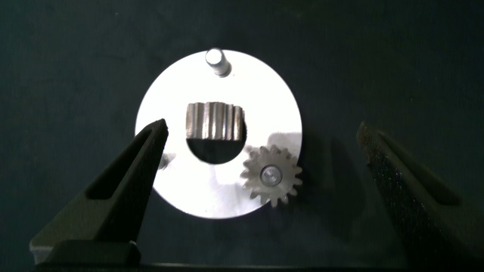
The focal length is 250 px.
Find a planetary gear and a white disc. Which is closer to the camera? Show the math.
Planetary gear: pixel (271, 171), depth ≈ 16.5 cm
White disc: pixel (199, 185), depth ≈ 19.6 cm
Comparison: 16.5 < 19.6
Closer to the camera: planetary gear
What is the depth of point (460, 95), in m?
0.19
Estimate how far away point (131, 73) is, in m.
0.21
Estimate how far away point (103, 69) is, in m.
0.22
